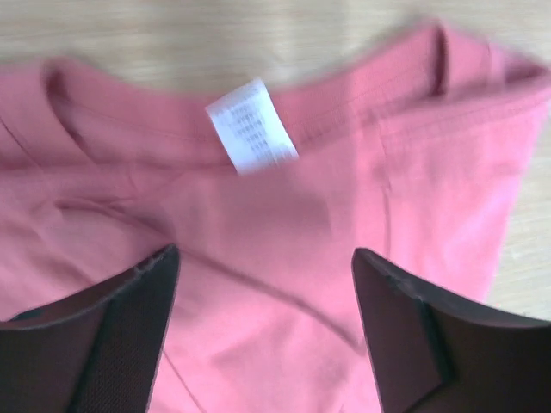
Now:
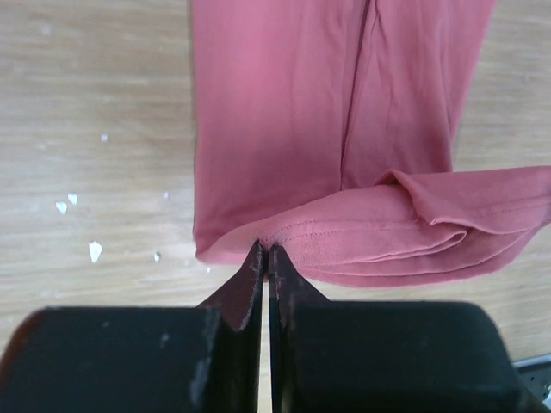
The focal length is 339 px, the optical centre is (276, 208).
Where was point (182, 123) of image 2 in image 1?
out of view
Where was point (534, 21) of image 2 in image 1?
out of view
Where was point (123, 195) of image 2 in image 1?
out of view
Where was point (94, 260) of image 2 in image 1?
out of view
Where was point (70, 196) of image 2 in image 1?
out of view
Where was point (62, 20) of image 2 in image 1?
out of view
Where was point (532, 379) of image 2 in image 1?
out of view
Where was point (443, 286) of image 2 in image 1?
out of view
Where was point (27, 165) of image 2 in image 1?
out of view
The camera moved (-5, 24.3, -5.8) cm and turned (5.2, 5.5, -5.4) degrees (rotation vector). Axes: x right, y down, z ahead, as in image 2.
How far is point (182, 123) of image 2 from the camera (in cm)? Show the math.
Match in image 1: out of view, so can't triangulate
Depth: about 25.0 cm
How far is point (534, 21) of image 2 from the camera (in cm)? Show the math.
Match in image 1: out of view, so can't triangulate
Depth: about 30.2 cm
